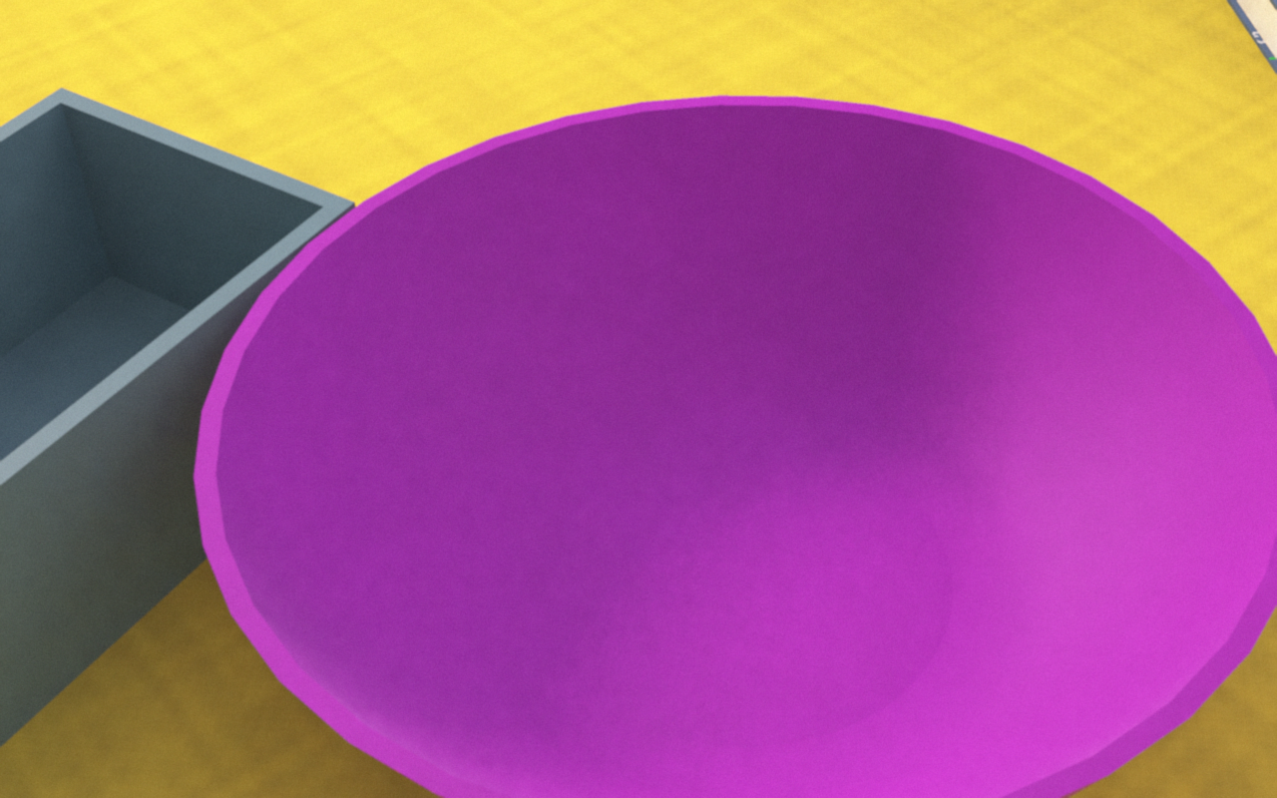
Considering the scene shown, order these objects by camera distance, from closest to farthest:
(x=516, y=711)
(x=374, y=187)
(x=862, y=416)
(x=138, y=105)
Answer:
(x=516, y=711)
(x=862, y=416)
(x=374, y=187)
(x=138, y=105)

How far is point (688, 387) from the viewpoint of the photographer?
31.3cm

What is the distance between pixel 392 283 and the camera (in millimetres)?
295

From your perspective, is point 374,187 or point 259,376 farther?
point 374,187

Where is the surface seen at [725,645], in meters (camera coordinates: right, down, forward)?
(0.013, 0.037, 0.272)

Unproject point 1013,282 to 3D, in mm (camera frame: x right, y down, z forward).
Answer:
(62, -19, 300)

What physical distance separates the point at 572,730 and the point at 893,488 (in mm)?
70

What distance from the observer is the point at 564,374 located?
1.015 ft

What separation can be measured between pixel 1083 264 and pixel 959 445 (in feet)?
0.117

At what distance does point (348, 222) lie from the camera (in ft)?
0.952

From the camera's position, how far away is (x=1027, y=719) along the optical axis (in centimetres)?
25.0

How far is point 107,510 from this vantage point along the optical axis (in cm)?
27.0

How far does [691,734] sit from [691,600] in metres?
0.025

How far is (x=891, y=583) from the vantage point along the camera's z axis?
0.281 m

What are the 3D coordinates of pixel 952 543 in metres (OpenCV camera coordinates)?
(0.050, 0.023, 0.286)

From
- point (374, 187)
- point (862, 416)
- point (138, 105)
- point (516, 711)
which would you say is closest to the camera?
point (516, 711)

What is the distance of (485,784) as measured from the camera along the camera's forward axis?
0.231 metres

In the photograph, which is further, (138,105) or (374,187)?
(138,105)

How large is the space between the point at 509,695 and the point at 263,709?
0.038 meters

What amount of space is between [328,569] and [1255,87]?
0.769 feet

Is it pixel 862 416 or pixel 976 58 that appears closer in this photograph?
pixel 862 416

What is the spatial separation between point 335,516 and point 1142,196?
180 millimetres

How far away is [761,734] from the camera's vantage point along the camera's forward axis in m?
0.260
